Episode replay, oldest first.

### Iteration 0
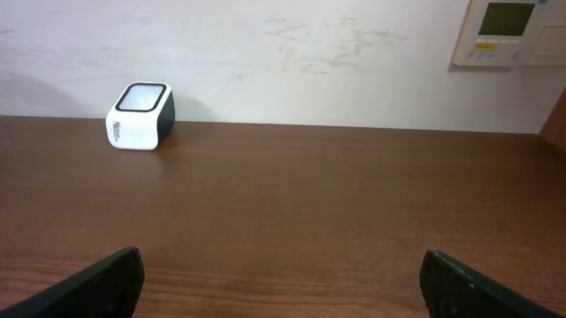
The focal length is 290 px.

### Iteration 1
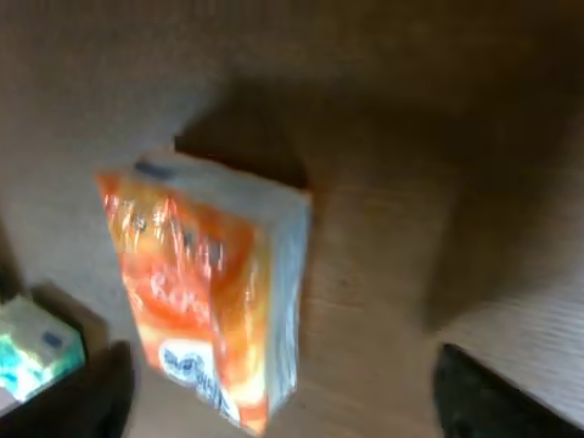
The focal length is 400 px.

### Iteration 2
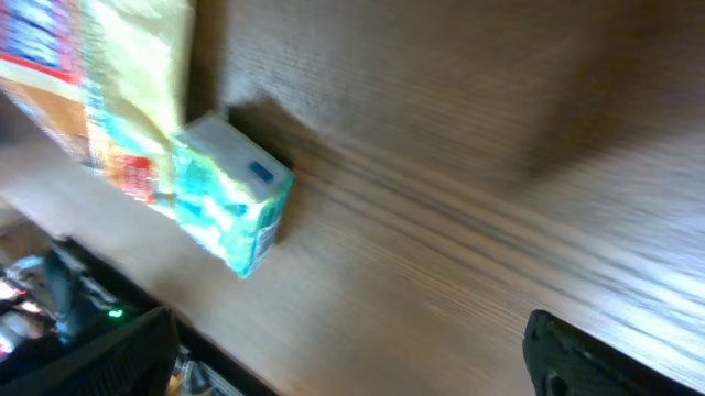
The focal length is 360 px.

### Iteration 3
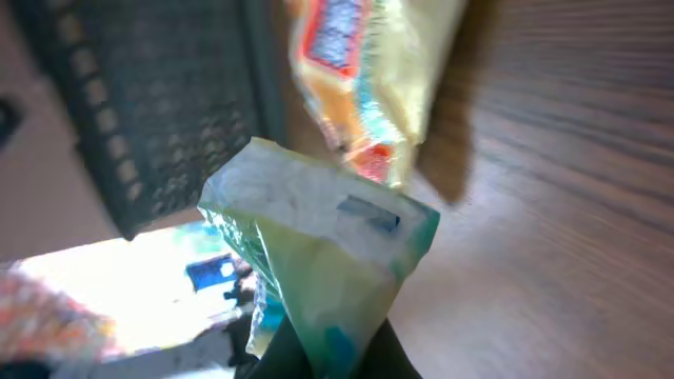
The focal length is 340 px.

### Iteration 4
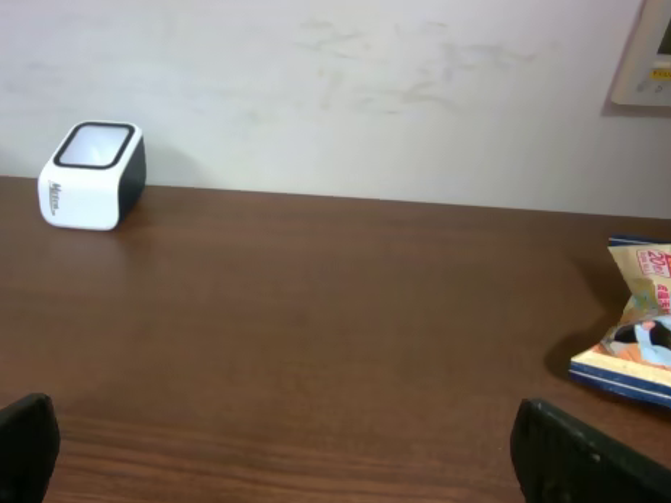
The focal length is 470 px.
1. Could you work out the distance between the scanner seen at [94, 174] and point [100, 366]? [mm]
about 239 millimeters
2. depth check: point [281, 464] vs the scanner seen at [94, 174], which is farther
the scanner seen at [94, 174]
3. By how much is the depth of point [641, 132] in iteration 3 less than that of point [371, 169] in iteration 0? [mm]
381 millimeters
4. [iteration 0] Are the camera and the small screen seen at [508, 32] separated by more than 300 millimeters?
yes
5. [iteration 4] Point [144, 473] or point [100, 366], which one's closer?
point [144, 473]
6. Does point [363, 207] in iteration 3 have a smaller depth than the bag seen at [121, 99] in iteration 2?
yes
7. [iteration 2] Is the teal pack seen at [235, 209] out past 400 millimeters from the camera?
no
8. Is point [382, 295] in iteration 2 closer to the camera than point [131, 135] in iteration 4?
yes
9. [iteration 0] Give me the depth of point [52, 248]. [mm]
about 309 millimeters
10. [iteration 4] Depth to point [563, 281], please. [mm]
about 495 millimeters
